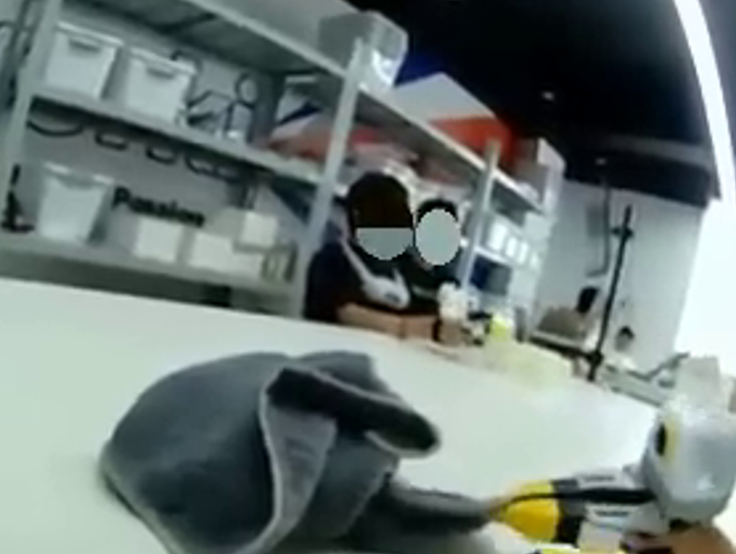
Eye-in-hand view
Q1. Does the surface at (305, 388) fall at a range of less than 0.2 metres from the camera?
A1. No

Q2. Does the person at (371, 269) fall at a range of less than 1.1 metres from the camera?
A2. No

Q3. Does the surface at (544, 102) fall at a range of less than 2.1 metres from the camera?
A3. No

Q4. Does the surface at (652, 208) fall at a range of less than 3 metres from the camera?
A4. No

Q5. Does the surface at (459, 539) fall at a range of less than 0.2 metres from the camera?
A5. No

